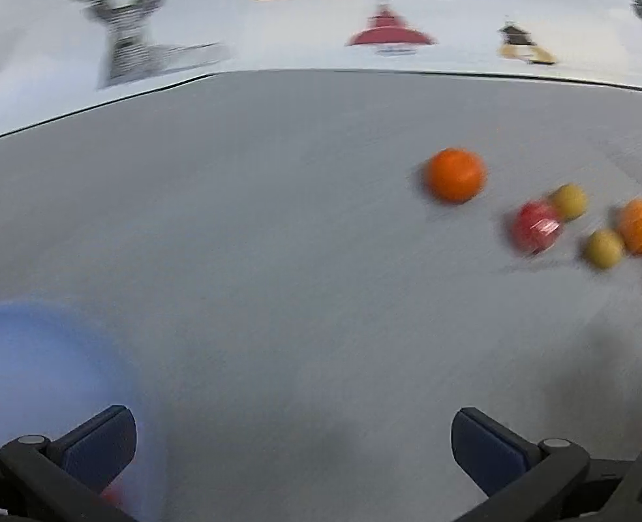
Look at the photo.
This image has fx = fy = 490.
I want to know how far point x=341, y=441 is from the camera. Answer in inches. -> 8.8
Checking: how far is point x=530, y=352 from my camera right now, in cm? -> 25.2
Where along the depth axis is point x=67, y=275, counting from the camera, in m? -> 0.279
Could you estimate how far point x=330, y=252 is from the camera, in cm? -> 29.1
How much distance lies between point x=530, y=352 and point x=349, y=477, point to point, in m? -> 0.123
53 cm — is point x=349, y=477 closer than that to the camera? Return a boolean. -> True
